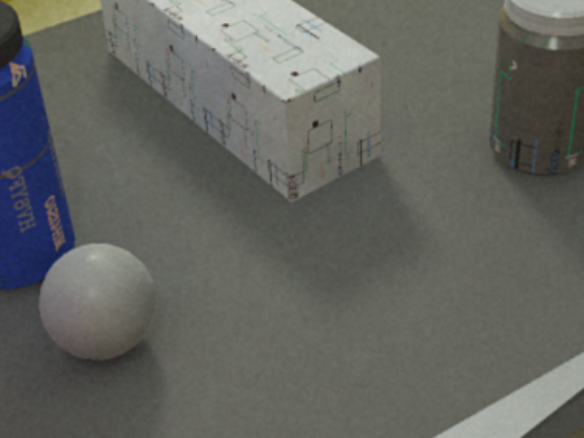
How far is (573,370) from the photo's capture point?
54.0 centimetres

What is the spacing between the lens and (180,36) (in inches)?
26.31

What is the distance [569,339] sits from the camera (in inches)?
21.85

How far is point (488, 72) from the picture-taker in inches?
28.92

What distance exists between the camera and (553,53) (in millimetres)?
589

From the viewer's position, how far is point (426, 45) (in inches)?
30.02

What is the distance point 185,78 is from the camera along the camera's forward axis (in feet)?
2.261
